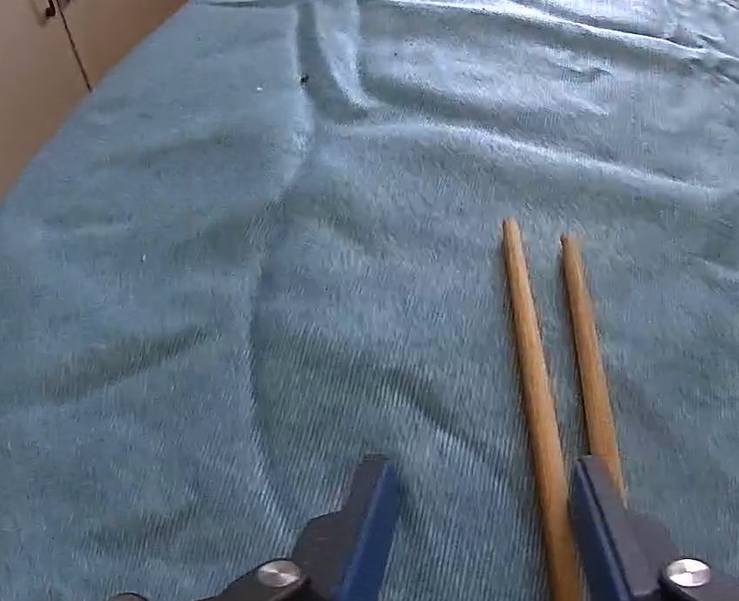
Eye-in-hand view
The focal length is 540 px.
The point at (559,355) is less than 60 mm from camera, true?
no

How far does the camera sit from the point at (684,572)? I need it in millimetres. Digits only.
66

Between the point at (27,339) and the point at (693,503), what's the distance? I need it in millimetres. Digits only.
211

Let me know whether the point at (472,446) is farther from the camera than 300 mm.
no

